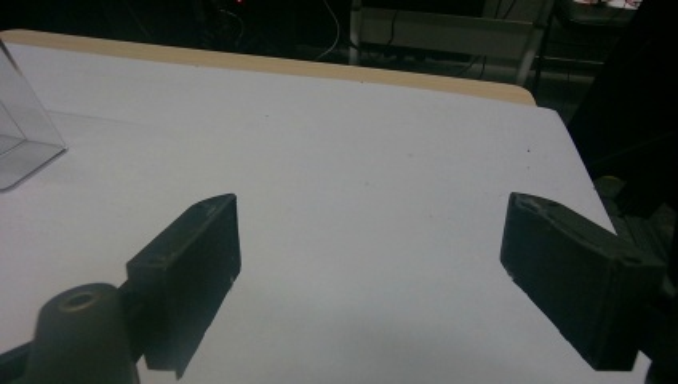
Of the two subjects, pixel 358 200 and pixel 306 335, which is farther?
pixel 358 200

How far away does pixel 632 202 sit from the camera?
3.368 ft

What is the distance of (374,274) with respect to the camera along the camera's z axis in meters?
0.197

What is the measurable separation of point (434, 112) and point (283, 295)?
22.8cm

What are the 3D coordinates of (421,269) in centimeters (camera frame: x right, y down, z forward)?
(4.8, 4.5, 20.0)

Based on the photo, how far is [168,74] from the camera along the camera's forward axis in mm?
390

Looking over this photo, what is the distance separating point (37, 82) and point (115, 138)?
17.4 centimetres

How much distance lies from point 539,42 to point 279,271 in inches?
60.62

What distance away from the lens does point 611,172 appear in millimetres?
1029

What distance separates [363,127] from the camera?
0.310 meters

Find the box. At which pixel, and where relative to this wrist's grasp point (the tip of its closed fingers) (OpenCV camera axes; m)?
(21, 135), offset (-0.254, -0.050, 0.155)

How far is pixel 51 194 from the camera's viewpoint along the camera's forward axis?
242 mm

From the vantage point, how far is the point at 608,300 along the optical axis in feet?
0.216

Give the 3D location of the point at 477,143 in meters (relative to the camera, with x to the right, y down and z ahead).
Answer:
(0.118, -0.041, 0.294)

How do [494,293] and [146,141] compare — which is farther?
[146,141]

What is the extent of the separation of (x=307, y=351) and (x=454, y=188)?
0.153 meters

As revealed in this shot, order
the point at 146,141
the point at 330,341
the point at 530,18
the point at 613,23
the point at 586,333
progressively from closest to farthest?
the point at 586,333 → the point at 330,341 → the point at 146,141 → the point at 613,23 → the point at 530,18

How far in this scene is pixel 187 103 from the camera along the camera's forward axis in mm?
340
